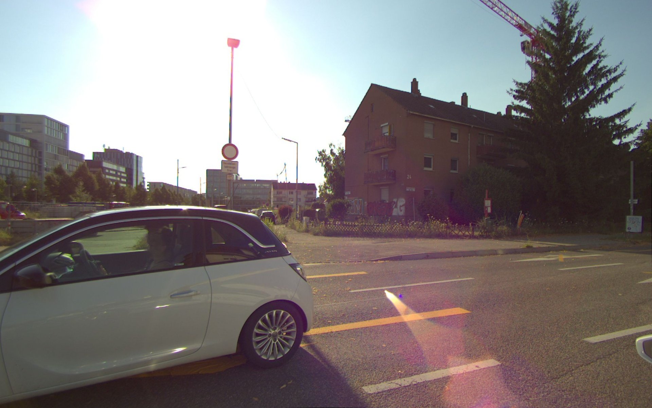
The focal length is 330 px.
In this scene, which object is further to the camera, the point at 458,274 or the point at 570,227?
the point at 570,227

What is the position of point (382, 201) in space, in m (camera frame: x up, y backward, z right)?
(0.45, -30.32, 4.93)

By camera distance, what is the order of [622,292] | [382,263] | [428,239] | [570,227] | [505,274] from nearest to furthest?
1. [622,292]
2. [505,274]
3. [382,263]
4. [428,239]
5. [570,227]

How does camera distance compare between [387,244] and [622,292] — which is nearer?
[622,292]

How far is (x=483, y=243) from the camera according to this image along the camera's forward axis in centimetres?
1264

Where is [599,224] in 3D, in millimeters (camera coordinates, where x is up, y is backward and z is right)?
(-1105, -21482, 17438)

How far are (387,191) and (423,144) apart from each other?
5013 mm

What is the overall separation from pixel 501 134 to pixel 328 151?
101ft

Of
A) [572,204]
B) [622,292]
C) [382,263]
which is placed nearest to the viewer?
[622,292]

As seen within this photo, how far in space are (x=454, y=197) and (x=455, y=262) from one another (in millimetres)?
20071

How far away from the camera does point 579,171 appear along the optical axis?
2539cm

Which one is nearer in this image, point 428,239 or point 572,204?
point 428,239

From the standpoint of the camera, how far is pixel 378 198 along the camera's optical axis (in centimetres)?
3067

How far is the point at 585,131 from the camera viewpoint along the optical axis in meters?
27.3

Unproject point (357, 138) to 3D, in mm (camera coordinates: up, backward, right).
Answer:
(6588, -33789, 2928)

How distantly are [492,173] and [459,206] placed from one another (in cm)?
351

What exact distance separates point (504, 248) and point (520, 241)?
1.66 metres

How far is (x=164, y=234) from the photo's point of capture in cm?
357

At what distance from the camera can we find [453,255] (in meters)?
10.4

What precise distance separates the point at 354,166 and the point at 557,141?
17.4 metres

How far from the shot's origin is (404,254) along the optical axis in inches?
401

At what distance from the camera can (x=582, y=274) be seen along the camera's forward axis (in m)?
7.59

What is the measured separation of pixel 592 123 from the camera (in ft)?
86.8
